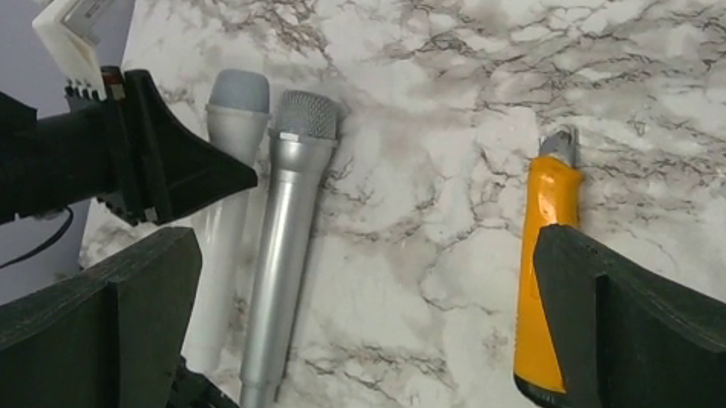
1. If this photo were mirrored horizontally, on which side of the gripper would the silver microphone at (305,128) appear, left or right?
right
2. Which side border of the image, left or right, has more space between it and the white microphone at (238,111)?
right
